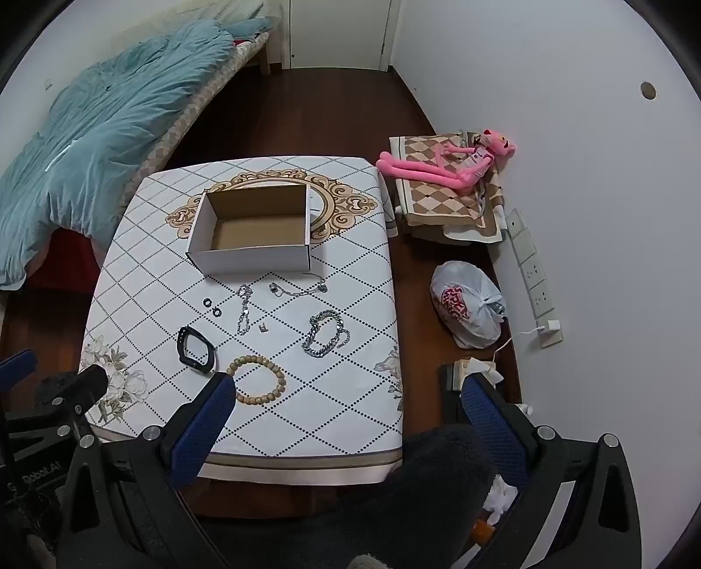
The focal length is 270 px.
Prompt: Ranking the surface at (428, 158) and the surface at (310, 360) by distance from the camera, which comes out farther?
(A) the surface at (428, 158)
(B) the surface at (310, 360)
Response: (A) the surface at (428, 158)

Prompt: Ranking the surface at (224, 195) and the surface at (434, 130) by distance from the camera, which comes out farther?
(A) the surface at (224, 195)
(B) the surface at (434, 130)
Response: (B) the surface at (434, 130)

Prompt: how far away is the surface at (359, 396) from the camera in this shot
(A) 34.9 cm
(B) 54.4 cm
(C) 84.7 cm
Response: (A) 34.9 cm

